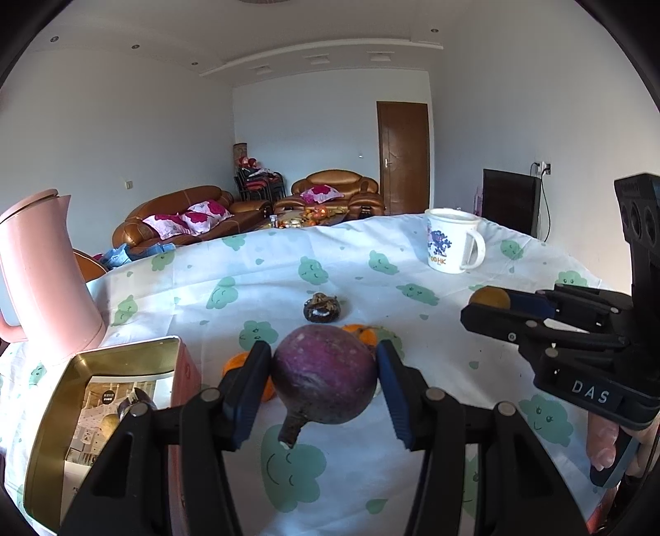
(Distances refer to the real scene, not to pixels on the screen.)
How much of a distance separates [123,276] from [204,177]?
3.699 meters

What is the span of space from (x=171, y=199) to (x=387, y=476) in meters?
3.196

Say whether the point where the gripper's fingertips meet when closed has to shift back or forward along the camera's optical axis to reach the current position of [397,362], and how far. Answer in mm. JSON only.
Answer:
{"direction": "back", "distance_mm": 33}

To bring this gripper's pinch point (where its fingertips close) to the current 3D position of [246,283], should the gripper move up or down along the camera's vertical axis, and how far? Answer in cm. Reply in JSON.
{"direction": "up", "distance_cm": 3.2}

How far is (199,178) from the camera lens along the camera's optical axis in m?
3.228

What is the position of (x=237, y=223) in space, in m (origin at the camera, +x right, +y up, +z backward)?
(-0.987, 0.678, -2.744)

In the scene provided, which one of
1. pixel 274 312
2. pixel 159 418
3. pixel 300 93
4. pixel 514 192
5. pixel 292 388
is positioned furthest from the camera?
pixel 300 93

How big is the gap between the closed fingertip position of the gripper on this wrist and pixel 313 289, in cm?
23.0

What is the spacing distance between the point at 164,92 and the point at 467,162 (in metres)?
4.096

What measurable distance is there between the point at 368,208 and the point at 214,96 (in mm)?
3287

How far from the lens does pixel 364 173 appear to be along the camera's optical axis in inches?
156.38

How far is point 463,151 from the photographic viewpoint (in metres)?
2.618

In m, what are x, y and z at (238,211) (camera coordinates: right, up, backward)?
(-1.176, 0.986, -3.291)

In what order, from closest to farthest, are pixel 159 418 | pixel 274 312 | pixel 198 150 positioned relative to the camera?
pixel 159 418 < pixel 274 312 < pixel 198 150

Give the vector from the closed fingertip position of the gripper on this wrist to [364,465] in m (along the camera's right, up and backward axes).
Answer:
(0.028, -0.088, -0.004)

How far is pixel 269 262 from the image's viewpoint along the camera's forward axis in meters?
0.407

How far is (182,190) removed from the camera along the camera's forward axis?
272.2cm

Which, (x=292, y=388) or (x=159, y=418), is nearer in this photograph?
(x=159, y=418)

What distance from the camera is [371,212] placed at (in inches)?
127.28

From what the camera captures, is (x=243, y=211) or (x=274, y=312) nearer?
(x=274, y=312)

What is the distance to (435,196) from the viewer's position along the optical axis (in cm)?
386.4

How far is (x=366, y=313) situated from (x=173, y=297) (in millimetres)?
288

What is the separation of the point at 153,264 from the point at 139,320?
0.361 ft

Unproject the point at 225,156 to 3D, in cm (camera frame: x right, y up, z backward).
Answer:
(-170.6, 218.1, -377.6)

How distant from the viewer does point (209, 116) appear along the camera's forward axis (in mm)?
3173

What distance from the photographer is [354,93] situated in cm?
339.3

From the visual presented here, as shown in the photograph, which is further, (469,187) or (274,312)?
(469,187)
